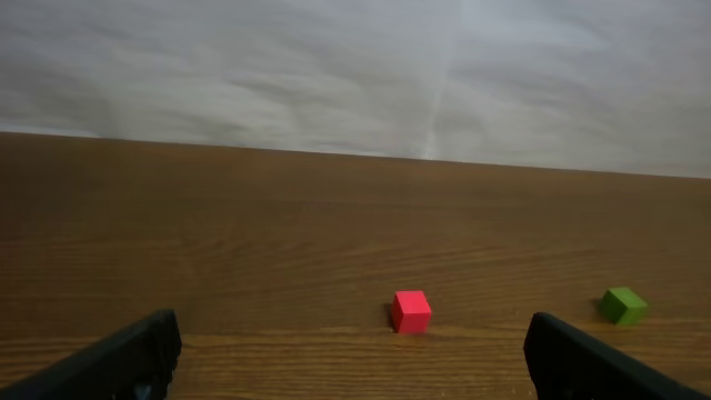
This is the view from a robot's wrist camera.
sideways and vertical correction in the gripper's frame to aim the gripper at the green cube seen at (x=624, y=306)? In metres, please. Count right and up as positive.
[+0.262, -0.177]
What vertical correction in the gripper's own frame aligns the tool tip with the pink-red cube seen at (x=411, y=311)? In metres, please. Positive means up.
-0.149
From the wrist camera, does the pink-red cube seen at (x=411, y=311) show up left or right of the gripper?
right
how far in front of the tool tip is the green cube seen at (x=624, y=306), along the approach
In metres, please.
0.217
